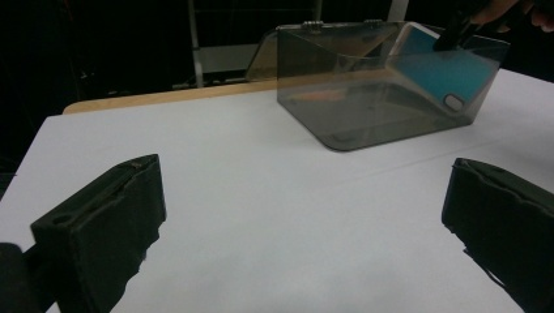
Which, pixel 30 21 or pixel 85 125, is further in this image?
pixel 30 21

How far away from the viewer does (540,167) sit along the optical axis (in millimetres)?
290

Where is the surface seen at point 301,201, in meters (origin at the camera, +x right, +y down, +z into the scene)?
(0.020, 0.037, 0.237)

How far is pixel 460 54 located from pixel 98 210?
1.117ft

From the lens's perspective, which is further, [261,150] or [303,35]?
[303,35]

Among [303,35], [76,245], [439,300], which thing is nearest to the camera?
[76,245]

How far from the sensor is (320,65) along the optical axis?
0.283m

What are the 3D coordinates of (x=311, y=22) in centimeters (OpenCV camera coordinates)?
(4.7, -18.5, 38.8)

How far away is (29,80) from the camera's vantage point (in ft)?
3.225

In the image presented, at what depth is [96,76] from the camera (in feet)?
5.080

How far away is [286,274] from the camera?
181mm

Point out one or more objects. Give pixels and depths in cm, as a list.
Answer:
- phone [434, 72]: 28.7 cm

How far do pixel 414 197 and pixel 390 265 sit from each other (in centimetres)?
8.1

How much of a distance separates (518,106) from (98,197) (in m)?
0.548

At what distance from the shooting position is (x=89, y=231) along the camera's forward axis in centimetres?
5.7

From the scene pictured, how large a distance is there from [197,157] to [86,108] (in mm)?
248

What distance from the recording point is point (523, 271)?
0.065 m

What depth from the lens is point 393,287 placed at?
17.5 cm
